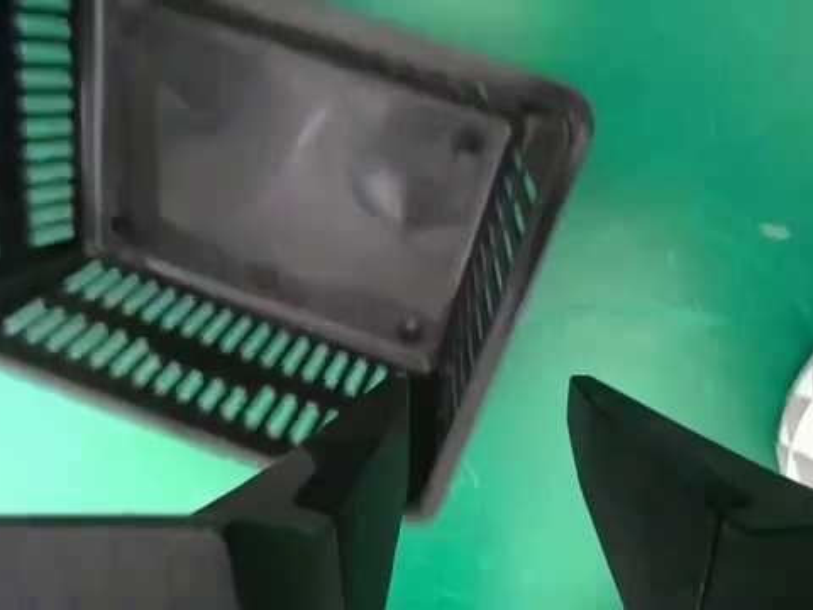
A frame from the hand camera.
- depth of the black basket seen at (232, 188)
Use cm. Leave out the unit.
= 19.0
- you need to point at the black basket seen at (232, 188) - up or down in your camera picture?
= up
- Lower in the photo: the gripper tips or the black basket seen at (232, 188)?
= the gripper tips
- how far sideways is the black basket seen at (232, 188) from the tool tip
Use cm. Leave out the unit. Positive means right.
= -8.2
